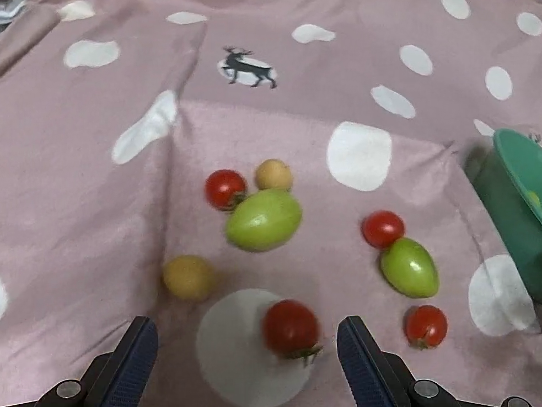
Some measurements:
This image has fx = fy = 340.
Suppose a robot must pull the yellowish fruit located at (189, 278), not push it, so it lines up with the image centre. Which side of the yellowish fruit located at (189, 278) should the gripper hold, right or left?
Right
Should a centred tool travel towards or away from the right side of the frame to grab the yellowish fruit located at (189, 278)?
Away from
